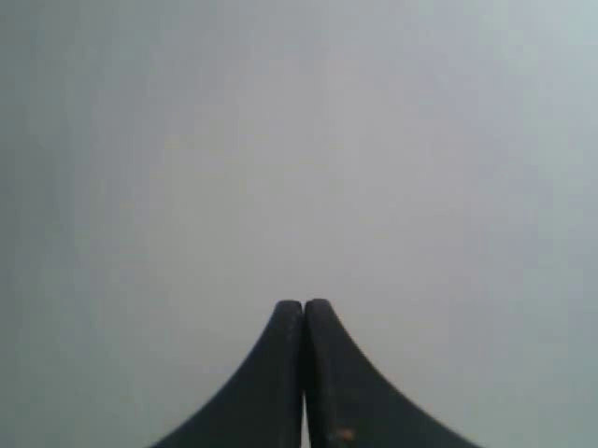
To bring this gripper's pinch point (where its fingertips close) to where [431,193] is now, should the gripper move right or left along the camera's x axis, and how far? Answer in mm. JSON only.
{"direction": "right", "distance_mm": 139}

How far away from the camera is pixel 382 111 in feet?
1.593

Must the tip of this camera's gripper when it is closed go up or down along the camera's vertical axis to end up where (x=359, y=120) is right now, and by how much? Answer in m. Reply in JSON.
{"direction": "up", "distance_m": 0.125}

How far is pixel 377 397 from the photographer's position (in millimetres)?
74

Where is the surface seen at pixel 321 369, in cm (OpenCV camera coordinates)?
(0.5, 3.0, 8.4)

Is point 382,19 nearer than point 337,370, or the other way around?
point 337,370

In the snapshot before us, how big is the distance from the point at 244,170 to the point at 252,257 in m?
0.094

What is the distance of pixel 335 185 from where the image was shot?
490mm

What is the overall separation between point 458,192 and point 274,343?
427 millimetres

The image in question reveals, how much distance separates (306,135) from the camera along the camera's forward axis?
0.491 m

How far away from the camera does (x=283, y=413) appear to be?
0.228ft

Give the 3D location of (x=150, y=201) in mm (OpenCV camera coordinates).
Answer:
(-159, -6, 502)

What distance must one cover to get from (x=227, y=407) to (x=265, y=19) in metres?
0.479

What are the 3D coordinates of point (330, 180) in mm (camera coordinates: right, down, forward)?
(35, -28, 490)

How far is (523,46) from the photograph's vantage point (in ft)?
1.553

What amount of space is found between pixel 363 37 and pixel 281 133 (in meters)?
0.131

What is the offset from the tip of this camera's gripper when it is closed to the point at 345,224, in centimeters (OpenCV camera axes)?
(5.0, -1.5, 37.0)

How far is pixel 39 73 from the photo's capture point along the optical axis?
0.507 metres

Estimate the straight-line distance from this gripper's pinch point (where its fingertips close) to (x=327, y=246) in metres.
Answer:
0.373

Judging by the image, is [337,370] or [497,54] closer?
[337,370]

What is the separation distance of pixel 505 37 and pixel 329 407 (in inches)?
19.57

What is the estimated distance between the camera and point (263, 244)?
0.496m

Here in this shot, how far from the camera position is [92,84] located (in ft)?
1.650

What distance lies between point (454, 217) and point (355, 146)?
127 millimetres
